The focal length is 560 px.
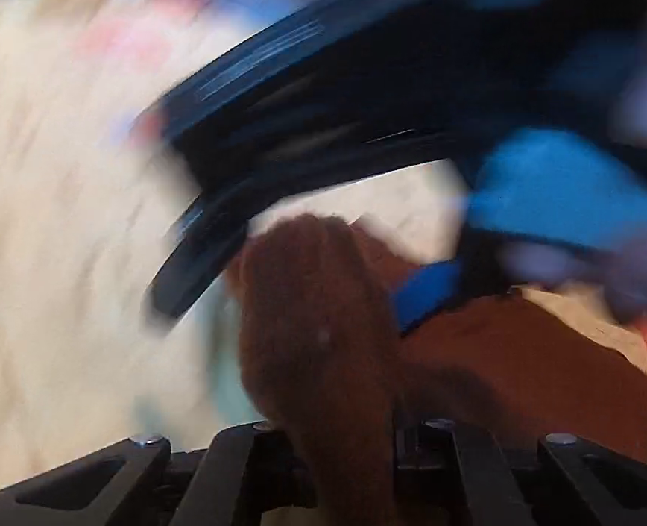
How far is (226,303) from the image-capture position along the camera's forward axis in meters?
0.250

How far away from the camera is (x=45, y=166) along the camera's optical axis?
11.00 inches

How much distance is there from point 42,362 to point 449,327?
211 millimetres

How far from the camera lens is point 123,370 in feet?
0.638

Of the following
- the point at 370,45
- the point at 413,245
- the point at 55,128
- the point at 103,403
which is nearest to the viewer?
the point at 370,45

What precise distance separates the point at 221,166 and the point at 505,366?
20.7 centimetres

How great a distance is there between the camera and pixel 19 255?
0.216 meters

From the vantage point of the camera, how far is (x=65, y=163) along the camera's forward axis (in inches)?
11.44

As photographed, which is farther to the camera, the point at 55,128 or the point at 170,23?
the point at 170,23

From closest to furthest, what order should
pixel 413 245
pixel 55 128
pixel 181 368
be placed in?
1. pixel 181 368
2. pixel 55 128
3. pixel 413 245

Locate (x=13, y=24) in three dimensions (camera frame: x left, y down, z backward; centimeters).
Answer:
(30.0, -22.7, -44.2)

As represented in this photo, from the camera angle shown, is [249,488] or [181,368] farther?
[181,368]

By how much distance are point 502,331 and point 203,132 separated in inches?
9.46

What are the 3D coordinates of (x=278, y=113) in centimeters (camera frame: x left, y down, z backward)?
(1.2, -3.9, -14.5)

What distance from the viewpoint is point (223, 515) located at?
2.72 inches

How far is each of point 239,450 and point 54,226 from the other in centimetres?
19.4

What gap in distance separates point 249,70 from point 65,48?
396mm

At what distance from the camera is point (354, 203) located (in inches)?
16.01

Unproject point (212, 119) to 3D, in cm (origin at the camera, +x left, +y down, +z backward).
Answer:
(2.9, -3.8, -14.2)

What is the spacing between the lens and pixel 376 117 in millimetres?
149

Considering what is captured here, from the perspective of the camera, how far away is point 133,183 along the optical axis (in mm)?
304

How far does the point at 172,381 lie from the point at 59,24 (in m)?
0.464
